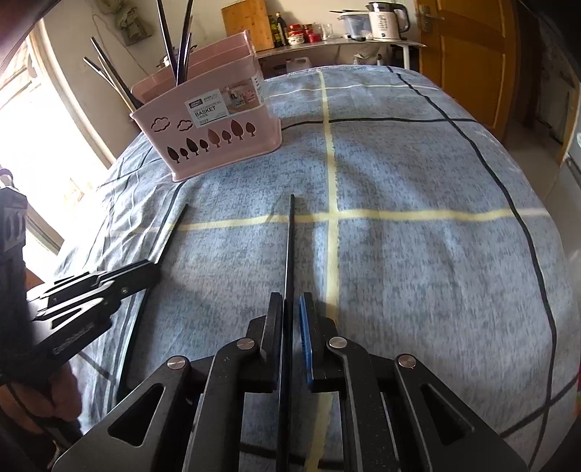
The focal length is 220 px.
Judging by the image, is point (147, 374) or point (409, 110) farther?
point (409, 110)

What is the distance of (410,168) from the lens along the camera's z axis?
6.36 inches

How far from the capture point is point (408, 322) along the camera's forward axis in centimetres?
10.4

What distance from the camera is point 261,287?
138 millimetres

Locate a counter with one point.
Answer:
[337,43]

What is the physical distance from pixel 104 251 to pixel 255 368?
26.6 cm

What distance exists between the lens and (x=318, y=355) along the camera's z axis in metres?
0.074

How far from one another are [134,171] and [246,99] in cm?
28.1

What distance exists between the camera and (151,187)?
0.256m

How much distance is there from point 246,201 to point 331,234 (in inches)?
3.28

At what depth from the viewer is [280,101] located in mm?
315

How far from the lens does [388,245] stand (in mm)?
131

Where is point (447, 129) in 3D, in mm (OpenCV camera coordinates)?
(183, -131, 184)

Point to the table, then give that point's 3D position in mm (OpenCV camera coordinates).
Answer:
(418,255), at (80, 7, 123)

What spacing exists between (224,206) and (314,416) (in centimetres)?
17.6

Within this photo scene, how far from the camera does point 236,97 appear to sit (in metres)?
0.178

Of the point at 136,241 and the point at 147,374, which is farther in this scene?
the point at 136,241

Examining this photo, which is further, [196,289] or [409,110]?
[409,110]

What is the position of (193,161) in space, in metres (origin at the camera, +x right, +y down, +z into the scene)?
(-0.112, -0.097, 0.233)
